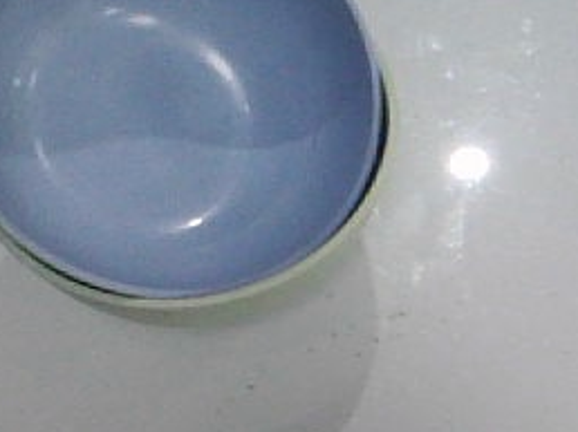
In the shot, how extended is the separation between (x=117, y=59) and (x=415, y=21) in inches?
5.03

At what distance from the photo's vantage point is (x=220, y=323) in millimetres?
384

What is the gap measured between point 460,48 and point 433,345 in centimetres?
12.9

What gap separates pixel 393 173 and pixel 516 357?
0.279 feet

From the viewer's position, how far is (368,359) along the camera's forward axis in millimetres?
373

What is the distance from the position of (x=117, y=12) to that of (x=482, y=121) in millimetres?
140

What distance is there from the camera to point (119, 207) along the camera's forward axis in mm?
374

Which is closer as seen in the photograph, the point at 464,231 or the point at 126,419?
the point at 126,419

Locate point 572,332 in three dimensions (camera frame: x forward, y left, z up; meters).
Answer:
(0.374, -0.098, -0.040)

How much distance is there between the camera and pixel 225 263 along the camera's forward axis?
0.359m

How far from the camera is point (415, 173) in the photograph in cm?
40.9

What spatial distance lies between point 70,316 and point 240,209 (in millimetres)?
69

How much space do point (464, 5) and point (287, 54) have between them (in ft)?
0.320

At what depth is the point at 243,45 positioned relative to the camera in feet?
1.287

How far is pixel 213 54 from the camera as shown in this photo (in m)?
0.392

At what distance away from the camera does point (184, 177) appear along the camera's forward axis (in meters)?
0.386

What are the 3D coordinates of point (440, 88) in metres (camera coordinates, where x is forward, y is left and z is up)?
(0.428, -0.059, 0.050)

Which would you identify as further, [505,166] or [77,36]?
[505,166]

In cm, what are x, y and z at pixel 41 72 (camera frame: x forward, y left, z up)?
(36.9, 7.9, 4.6)

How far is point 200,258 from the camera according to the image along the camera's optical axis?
0.365 m
